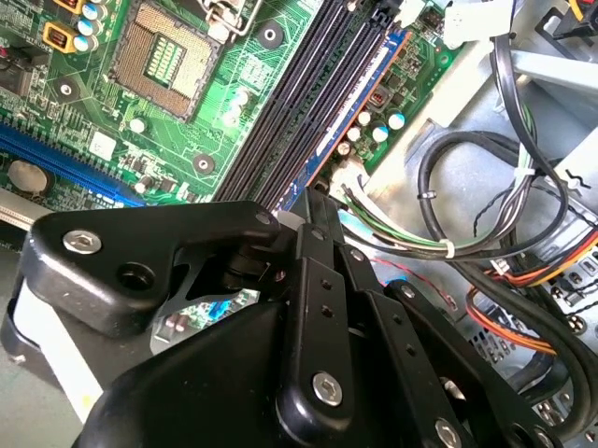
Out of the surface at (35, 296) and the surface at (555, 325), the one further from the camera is the surface at (555, 325).
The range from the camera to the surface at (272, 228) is 4 inches.
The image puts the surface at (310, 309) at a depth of 3 inches.
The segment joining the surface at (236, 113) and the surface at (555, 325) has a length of 7 inches.
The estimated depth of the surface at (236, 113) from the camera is 7 inches.
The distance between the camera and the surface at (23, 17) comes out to 7 inches.
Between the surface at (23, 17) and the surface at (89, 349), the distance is 7 inches.
